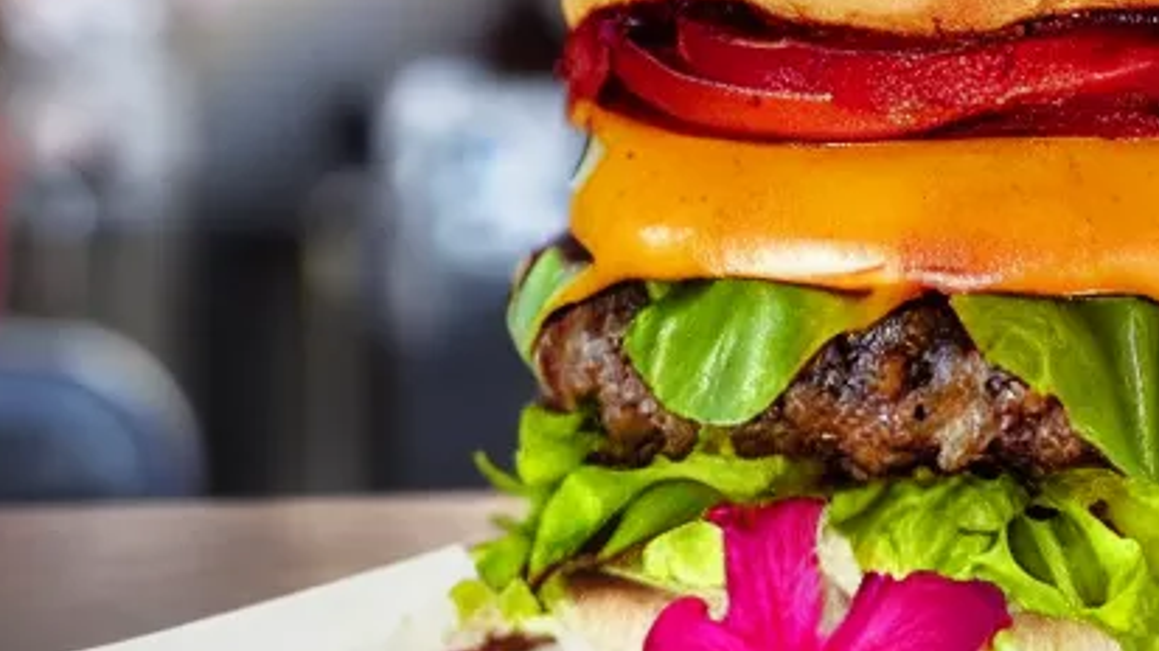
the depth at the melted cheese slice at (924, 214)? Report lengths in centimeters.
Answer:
40.8 centimeters
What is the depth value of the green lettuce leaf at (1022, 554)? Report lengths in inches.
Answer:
16.0 inches
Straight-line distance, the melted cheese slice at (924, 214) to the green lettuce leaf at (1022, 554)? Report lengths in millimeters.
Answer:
44 millimeters
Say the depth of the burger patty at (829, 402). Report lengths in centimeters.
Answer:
41.9 centimeters
